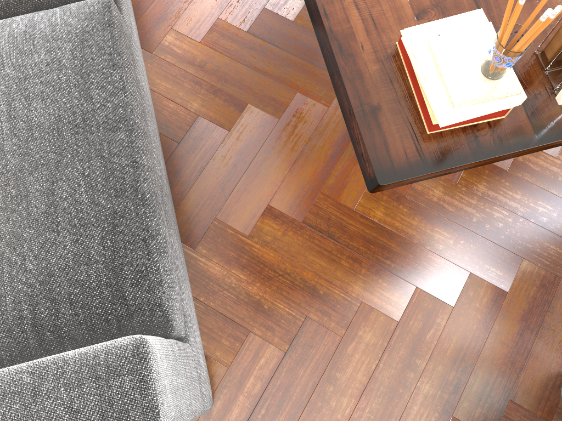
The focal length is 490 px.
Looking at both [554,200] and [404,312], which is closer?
[404,312]

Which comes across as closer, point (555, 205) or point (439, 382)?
point (439, 382)

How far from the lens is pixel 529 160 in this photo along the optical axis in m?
1.75

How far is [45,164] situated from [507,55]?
45.5 inches

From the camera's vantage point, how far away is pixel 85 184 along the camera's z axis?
132 cm

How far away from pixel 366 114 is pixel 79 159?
819mm

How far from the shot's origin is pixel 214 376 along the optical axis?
5.06ft

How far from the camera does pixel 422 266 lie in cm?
164

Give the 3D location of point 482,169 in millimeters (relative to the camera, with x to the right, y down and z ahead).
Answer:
(720, -186, 1737)

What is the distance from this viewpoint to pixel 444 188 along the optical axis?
172 cm

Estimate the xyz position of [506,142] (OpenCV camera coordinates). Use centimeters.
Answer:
(44, -15, 95)

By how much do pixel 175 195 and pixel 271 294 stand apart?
0.49 metres

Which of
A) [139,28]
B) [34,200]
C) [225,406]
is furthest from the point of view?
[139,28]

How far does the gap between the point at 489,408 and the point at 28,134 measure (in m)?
1.59

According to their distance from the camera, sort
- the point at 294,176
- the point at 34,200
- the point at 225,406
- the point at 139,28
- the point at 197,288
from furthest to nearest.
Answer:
1. the point at 139,28
2. the point at 294,176
3. the point at 197,288
4. the point at 225,406
5. the point at 34,200

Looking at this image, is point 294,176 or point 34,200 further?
point 294,176

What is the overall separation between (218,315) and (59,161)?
67cm

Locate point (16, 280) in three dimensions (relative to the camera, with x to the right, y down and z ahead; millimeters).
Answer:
(-676, 152, 1244)

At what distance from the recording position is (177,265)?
148 cm

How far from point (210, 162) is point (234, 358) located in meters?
0.69

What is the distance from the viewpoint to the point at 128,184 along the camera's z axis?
1.34 metres

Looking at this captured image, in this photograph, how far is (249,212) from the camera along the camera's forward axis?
1.70 meters

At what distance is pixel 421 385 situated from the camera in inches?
60.1
